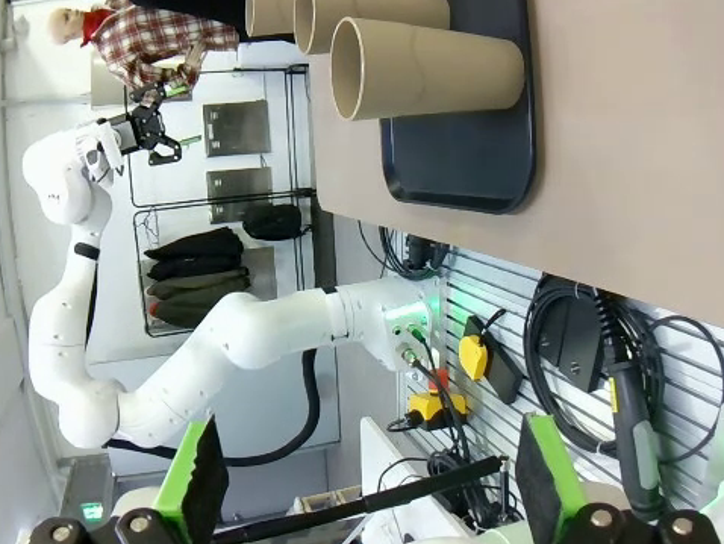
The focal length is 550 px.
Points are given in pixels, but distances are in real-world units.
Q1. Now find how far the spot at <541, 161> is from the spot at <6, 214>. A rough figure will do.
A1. That's roughly 410 cm.

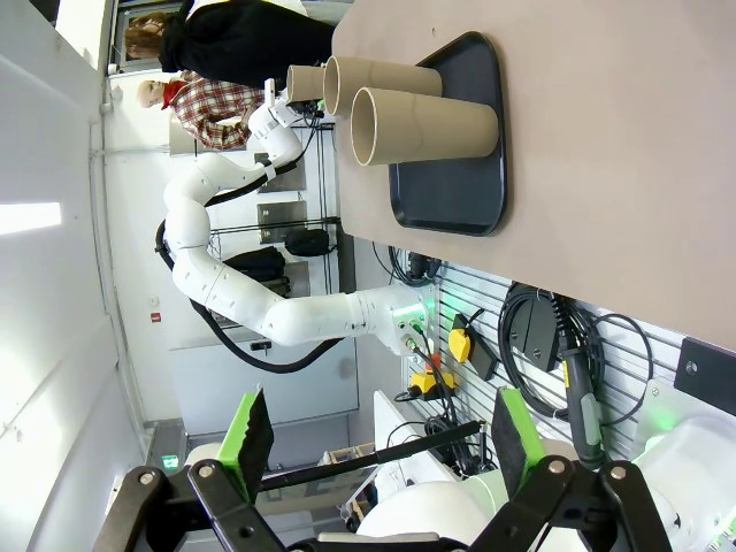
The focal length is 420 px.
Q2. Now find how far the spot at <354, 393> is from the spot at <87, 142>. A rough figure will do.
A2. That's roughly 381 cm.

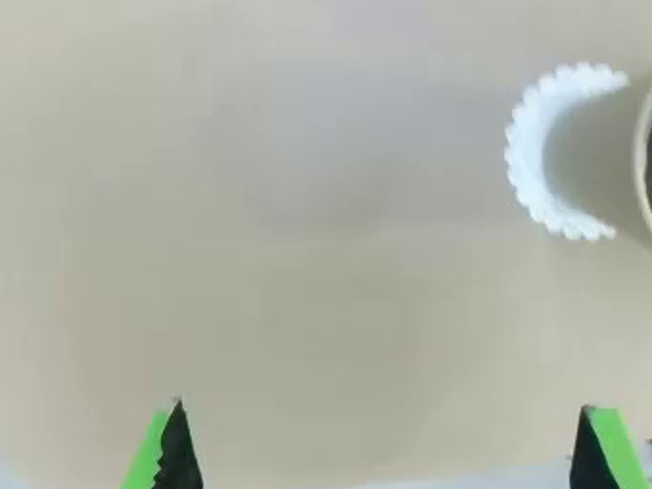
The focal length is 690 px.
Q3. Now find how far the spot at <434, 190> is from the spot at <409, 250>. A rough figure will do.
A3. That's roughly 4 cm.

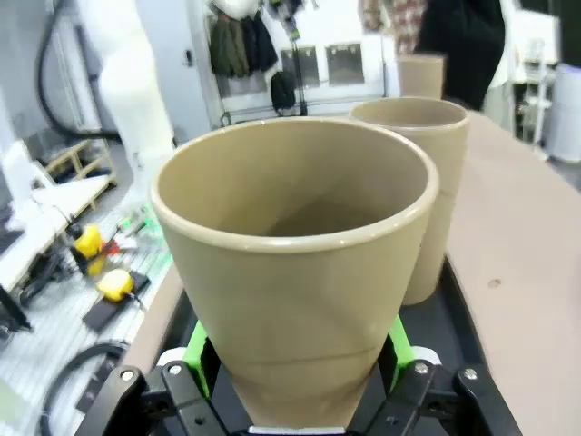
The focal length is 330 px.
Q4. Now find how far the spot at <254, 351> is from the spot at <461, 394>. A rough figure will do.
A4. That's roughly 6 cm.

